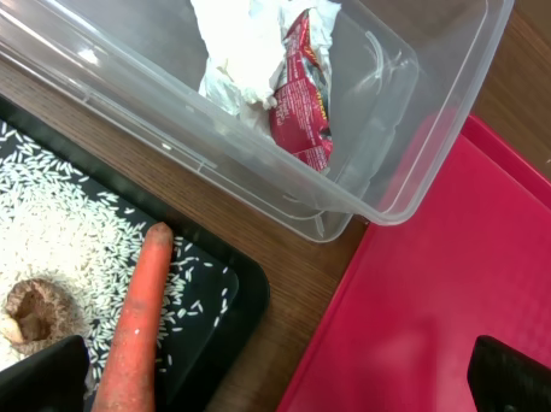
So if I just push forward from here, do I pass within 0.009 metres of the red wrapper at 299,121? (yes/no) No
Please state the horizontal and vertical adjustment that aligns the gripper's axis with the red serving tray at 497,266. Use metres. Right 0.20 metres, down 0.13 metres
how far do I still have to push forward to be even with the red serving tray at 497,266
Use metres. 0.24 metres
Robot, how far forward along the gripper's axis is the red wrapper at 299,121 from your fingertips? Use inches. 7 inches
